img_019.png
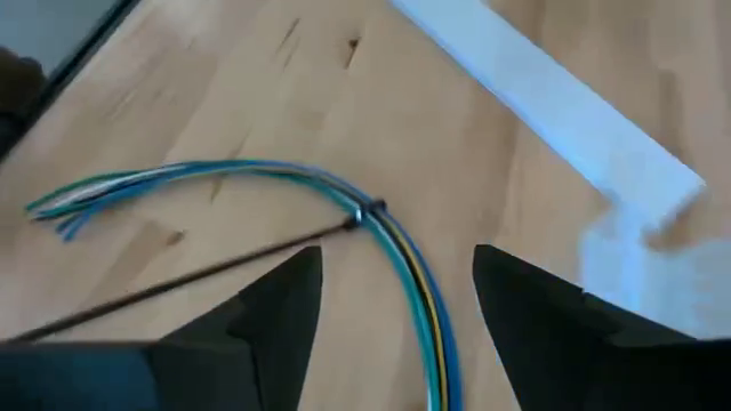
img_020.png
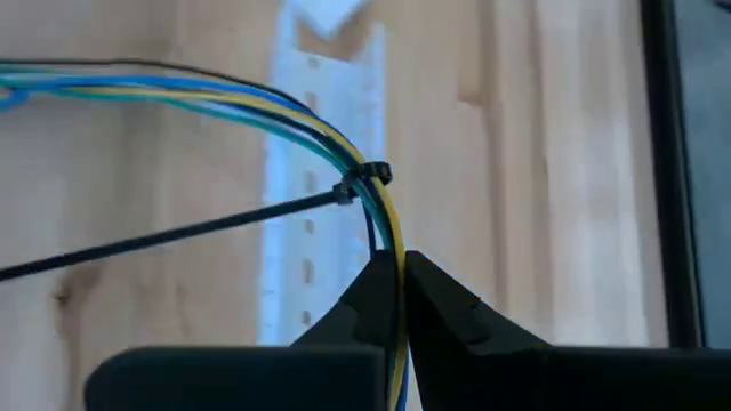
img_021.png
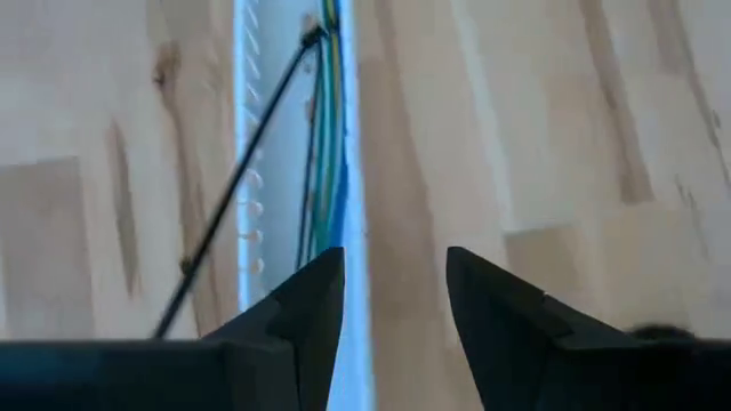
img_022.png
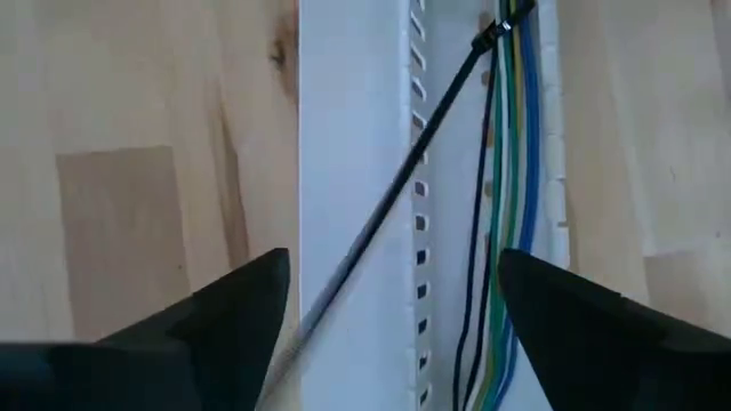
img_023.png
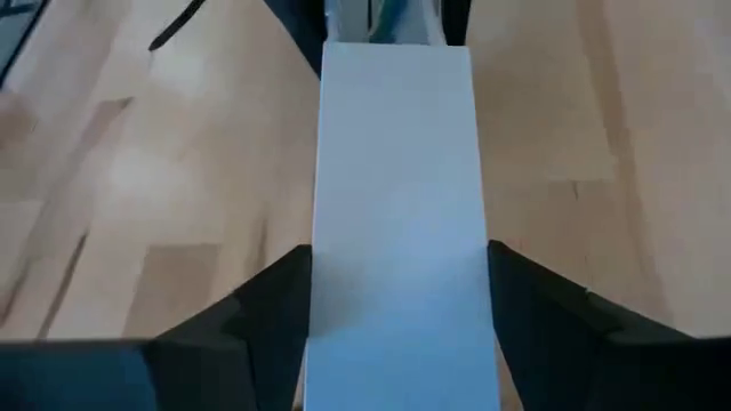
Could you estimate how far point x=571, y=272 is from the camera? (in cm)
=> Approx. 13.9 centimetres.
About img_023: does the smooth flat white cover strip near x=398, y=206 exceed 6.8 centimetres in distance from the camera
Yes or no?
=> Yes.
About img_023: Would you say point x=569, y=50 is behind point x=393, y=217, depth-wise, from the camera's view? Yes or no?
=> Yes.
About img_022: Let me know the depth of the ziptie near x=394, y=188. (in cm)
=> Approx. 16.8 centimetres.
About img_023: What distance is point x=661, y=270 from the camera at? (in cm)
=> Approx. 13.2 centimetres.
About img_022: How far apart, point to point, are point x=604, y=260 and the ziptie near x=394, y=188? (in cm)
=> Approx. 11.5 centimetres.
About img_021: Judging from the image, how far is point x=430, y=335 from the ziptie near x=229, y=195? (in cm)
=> Approx. 12.9 centimetres.
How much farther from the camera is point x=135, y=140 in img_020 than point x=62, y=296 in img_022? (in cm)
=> 3.7 centimetres.
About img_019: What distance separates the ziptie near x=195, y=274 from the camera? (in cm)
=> Approx. 20.5 centimetres.
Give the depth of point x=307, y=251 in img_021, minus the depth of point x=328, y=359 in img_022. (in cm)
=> 3.6 centimetres.
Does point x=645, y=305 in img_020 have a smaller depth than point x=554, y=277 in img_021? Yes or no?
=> No.
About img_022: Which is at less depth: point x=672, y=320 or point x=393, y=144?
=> Point x=672, y=320.
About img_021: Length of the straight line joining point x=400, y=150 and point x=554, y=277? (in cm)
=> Approx. 10.7 centimetres.
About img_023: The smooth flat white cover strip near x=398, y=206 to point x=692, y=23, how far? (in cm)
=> Approx. 17.7 centimetres.
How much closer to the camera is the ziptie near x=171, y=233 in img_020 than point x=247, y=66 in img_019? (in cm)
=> 8.6 centimetres.
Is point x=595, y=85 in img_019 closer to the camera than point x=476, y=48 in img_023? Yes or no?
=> No.
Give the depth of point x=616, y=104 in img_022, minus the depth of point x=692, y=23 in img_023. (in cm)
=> 2.6 centimetres.
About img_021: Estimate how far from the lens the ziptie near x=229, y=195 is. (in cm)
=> Approx. 19.8 centimetres.
